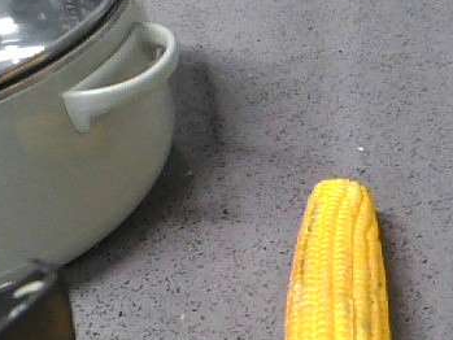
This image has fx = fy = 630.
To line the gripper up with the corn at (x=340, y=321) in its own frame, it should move 3 centimeters right and 11 centimeters down.
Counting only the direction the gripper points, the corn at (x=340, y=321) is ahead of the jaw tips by 14 centimeters.
